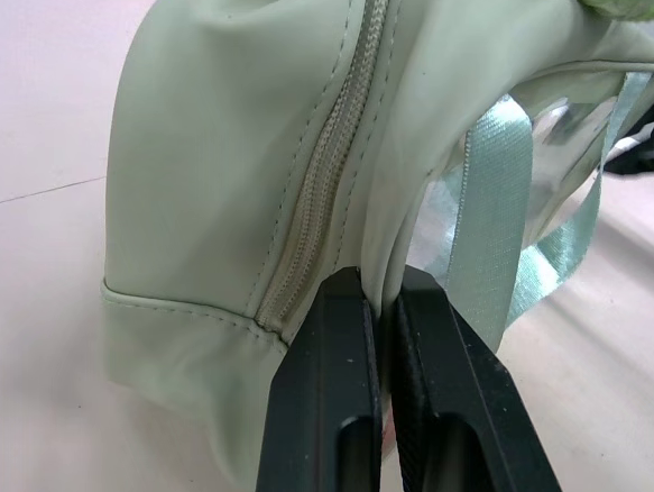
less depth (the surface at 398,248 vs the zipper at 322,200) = The surface at 398,248.
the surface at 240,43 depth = 9.4 centimetres.
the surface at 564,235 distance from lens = 21.3 centimetres.
